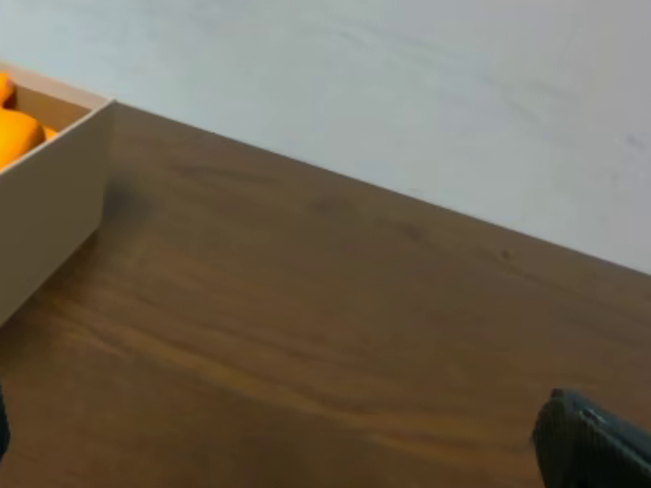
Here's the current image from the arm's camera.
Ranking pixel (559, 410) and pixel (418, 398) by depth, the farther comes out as pixel (418, 398).
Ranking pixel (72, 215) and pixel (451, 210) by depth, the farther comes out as pixel (451, 210).
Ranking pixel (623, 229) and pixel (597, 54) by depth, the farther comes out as pixel (623, 229).
